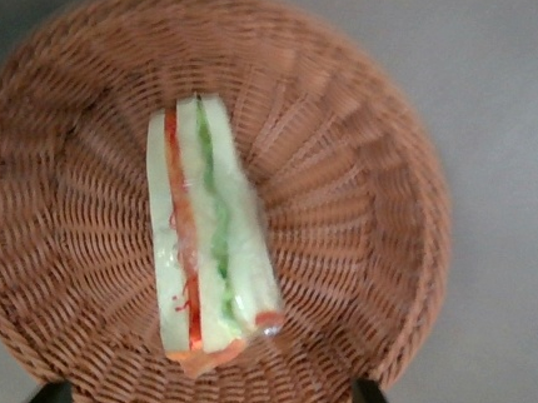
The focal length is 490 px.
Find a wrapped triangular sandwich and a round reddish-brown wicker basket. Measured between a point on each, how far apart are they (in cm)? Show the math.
Wrapped triangular sandwich: pixel (208, 250), depth ≈ 24.4 cm
Round reddish-brown wicker basket: pixel (39, 200), depth ≈ 30.6 cm
Offset across the image ≈ 11.9 cm
Depth offset = 30.6 − 24.4 = 6.2 cm
Total distance = √(offset across the image² + depth offset²) = √(11.9² + 6.2²) = 13.4 cm
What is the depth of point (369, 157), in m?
0.297
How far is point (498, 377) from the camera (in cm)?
35.2
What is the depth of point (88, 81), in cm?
28.5
